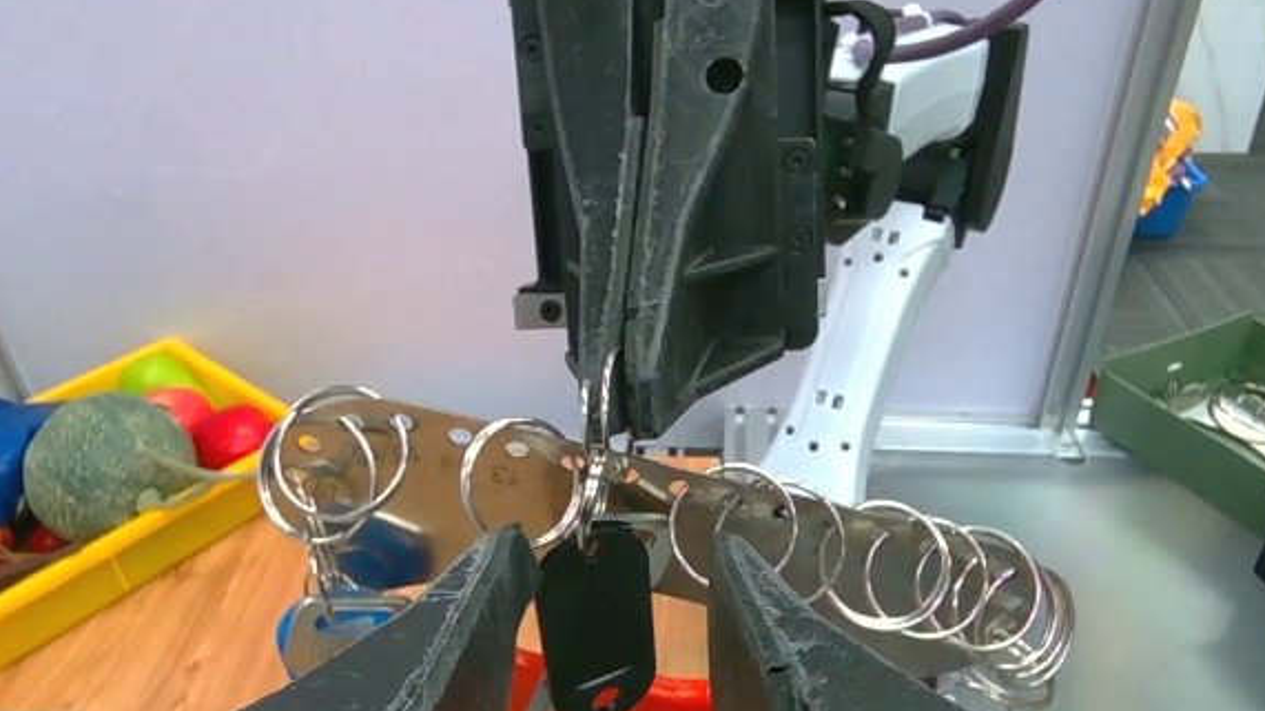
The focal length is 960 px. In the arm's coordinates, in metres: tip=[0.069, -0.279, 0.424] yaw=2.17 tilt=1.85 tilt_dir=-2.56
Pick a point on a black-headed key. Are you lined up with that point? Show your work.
Black-headed key: at (597, 581)
Spot straight below the gripper: (618, 669)
Gap right in the picture ≈ -0.004 m
Gap up in the picture ≈ 0.007 m
Picture right, in the arm's axes = (cos(yaw), sin(yaw)) = (cos(2.17), sin(2.17)) = (-0.564, 0.826)
Picture up, in the arm's axes = (-sin(yaw), cos(yaw)) = (-0.826, -0.564)
Move = gap right * picture right + gap up * picture up = -0.004 * (-0.564, 0.826) + 0.007 * (-0.826, -0.564) = (-0.004, -0.007) m
Target = tip + move = (0.069, -0.279) + (-0.004, -0.007) = (0.065, -0.286) m
Distance to move = sqrt((-0.004)^2 + (-0.007)^2) = 0.008 m
Lined up (within 0.02 m)? 0.008 < 0.02, so yes
